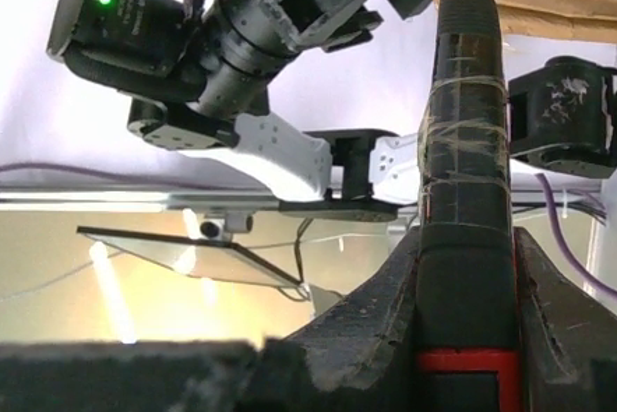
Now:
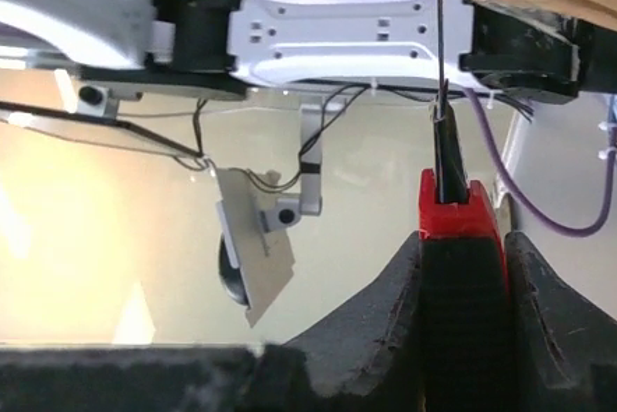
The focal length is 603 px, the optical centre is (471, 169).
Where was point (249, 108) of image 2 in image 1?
[343, 235]
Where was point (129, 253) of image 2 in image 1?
hidden
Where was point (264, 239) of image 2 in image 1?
hidden
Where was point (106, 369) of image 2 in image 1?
on the gripper
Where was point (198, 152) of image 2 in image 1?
[299, 280]
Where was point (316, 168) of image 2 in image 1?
hidden
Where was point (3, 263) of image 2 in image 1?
hidden
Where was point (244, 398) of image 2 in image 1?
on the gripper
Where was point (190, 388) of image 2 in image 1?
on the gripper
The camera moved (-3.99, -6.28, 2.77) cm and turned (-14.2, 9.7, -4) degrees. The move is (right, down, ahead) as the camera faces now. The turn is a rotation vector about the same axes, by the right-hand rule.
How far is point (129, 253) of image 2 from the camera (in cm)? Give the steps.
In image 1: hidden, so can't triangulate
Depth ≈ 131.0 cm
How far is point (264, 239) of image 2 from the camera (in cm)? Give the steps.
In image 1: hidden, so can't triangulate
Depth ≈ 86.2 cm
